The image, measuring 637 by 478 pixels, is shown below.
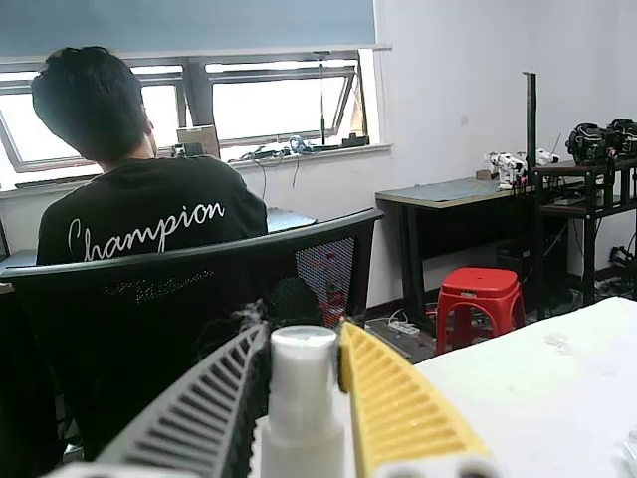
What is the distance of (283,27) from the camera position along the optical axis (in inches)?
76.72

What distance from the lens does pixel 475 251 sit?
2.474m

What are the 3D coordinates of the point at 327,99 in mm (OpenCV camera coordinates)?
(47, -722, 2283)

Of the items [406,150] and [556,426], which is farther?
[406,150]

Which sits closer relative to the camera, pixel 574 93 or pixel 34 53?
pixel 34 53

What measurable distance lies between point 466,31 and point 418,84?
14.74 inches

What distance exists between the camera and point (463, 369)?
529mm

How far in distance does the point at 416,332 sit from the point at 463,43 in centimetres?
150.1

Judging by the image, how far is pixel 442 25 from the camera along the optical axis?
2273 mm

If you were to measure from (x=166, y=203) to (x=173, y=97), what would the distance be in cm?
136.8

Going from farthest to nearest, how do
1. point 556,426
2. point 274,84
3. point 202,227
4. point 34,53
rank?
point 274,84 → point 34,53 → point 202,227 → point 556,426

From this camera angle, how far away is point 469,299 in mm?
1758

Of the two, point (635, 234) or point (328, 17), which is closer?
point (328, 17)

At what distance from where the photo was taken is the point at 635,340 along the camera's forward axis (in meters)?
0.514

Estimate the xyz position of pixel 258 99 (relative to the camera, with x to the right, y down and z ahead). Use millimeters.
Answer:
(-291, -687, 2172)

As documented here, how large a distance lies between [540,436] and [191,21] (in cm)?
191.0

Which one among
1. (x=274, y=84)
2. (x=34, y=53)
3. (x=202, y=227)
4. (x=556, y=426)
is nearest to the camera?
(x=556, y=426)

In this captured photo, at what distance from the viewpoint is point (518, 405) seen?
1.475 ft

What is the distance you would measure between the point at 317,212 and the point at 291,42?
78.2 centimetres

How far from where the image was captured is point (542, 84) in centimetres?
253.7

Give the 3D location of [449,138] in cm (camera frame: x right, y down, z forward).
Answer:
(70.1, -55.0, 241.6)

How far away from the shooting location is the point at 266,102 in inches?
86.24

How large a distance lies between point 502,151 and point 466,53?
22.33 inches
